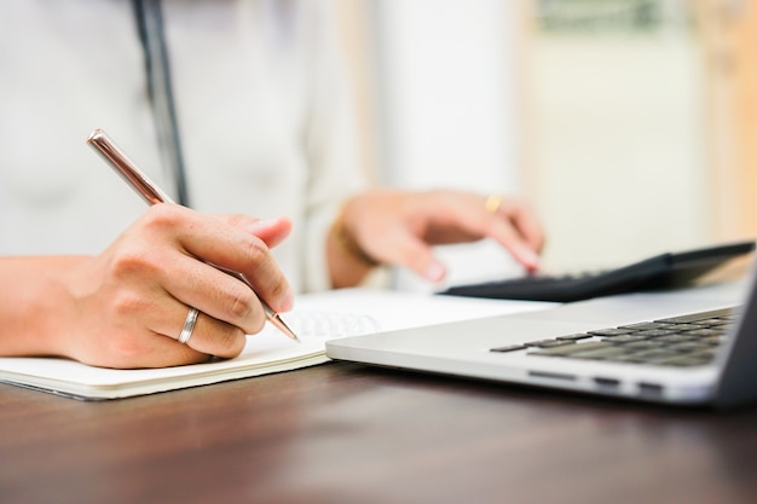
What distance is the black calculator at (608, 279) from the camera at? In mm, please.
825
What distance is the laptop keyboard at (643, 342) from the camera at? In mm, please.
585
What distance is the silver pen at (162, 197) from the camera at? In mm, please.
710
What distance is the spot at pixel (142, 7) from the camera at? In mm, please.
1187
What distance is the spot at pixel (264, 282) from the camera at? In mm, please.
675
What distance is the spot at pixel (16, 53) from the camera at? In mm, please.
1127
